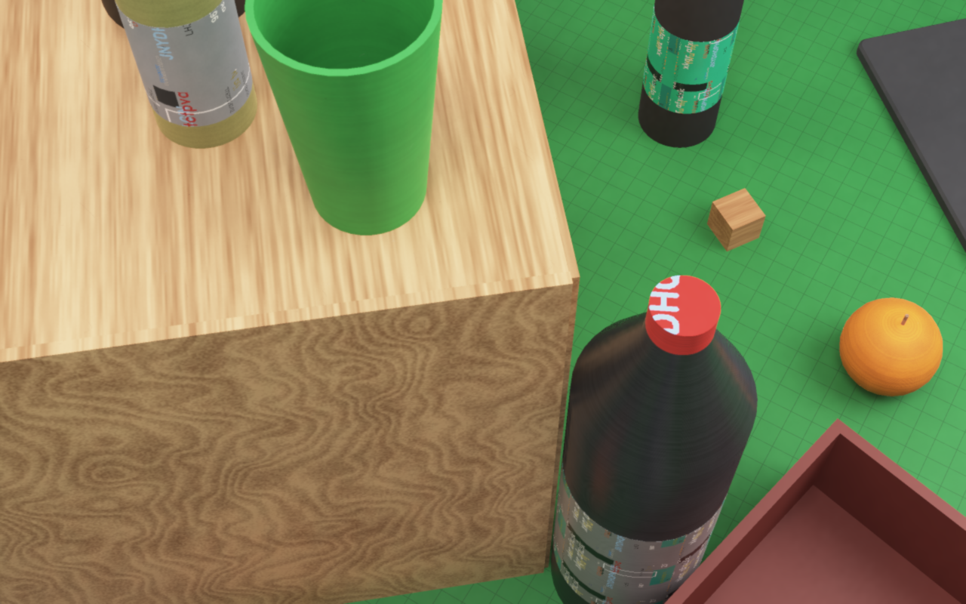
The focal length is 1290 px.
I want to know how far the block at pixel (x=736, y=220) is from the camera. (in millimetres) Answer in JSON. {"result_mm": 913}
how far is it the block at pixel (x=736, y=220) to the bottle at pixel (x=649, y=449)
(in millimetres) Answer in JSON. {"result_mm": 370}
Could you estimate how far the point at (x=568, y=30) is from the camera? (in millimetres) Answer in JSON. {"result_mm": 1045}
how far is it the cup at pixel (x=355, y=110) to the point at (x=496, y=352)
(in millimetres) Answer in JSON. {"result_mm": 146}
